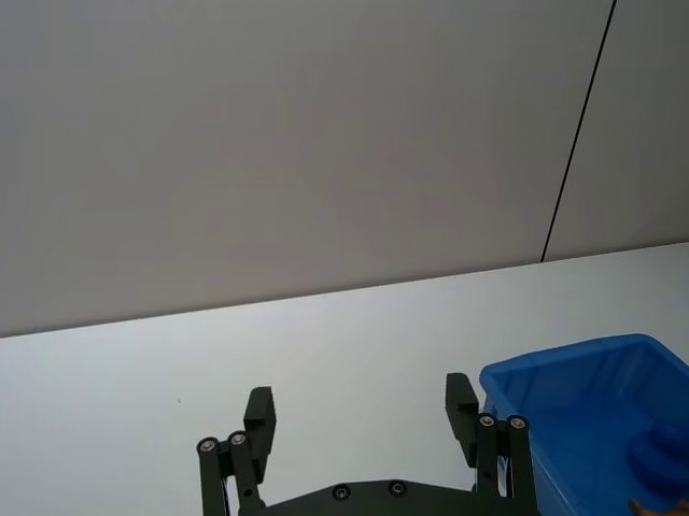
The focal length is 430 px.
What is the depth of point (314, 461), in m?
0.36
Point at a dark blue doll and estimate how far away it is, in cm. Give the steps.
Position in the image: (659, 456)
Endpoints: (657, 421), (657, 493)
Apparent span = 493 − 421 = 72 px
Physical span ≈ 5.3 cm
Distance from the camera = focal length × physical span / apparent span = 430 × 5.3 / 72 = 31.7 cm
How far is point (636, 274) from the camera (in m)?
0.59
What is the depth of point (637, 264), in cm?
61.6
